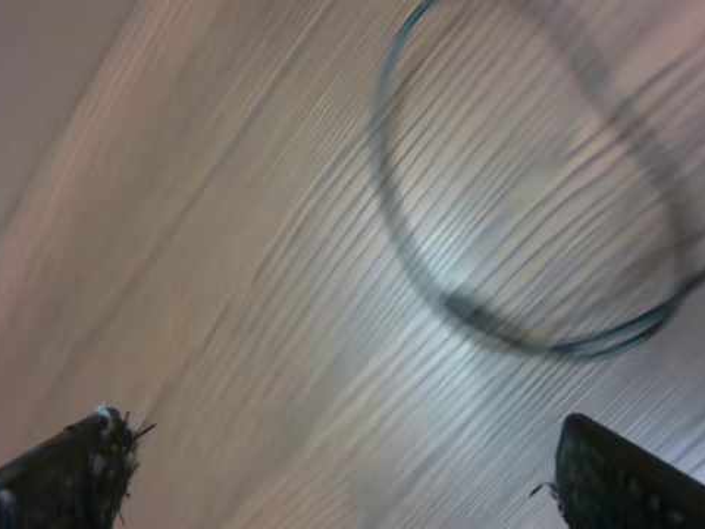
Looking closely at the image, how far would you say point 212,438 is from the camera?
39.3 centimetres

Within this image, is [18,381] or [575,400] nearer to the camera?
[575,400]

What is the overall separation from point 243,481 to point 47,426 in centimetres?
22.2

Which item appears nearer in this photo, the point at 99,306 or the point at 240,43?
the point at 240,43

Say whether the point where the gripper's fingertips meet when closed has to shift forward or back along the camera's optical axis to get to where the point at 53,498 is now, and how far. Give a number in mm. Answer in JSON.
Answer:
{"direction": "back", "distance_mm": 22}

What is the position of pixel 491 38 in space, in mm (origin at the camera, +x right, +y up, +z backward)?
(95, 155, -325)

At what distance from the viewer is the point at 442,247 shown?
1.089ft

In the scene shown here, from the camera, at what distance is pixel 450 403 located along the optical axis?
32.7 centimetres

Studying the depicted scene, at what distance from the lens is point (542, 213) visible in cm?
31.0

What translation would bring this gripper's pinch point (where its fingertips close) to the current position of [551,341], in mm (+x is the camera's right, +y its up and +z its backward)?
(128, -15, -211)

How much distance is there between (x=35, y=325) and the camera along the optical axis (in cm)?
46.8

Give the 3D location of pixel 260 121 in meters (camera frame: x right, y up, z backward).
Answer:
(-0.074, 0.116, -0.385)

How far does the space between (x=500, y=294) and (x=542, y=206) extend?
6.4cm

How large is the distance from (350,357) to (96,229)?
274 mm

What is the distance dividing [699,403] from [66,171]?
543 millimetres

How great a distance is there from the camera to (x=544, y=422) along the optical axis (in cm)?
30.6

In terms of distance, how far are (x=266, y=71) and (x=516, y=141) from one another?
0.206 m

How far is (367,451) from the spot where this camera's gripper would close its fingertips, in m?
0.272

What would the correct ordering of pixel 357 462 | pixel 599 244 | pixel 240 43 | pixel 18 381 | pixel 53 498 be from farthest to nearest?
1. pixel 18 381
2. pixel 240 43
3. pixel 357 462
4. pixel 599 244
5. pixel 53 498

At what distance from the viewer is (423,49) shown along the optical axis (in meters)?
0.341

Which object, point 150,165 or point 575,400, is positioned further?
point 150,165

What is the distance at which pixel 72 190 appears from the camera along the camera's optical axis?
17.95 inches

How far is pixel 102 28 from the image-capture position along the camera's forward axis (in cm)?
42.7

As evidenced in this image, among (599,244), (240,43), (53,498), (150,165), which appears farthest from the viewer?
(150,165)

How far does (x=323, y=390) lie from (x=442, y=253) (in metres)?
0.135

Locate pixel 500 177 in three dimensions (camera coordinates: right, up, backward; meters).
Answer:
(0.100, 0.059, -0.320)

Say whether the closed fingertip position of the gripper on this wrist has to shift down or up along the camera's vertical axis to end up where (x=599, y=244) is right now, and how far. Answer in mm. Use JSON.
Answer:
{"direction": "up", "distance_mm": 47}
